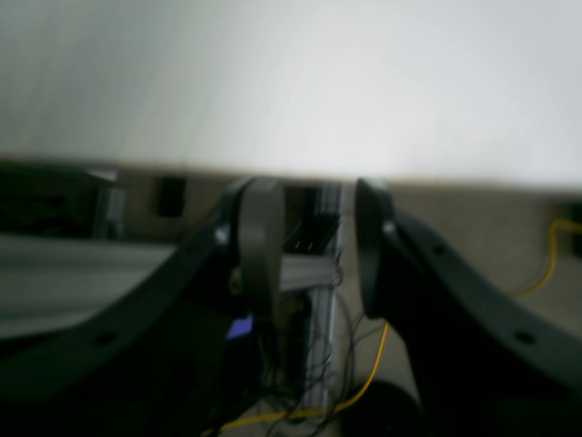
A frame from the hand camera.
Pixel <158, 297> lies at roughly 7.0 cm from the camera.
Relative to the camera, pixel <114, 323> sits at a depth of 6.4 cm.
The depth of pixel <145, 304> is 6.9 cm.
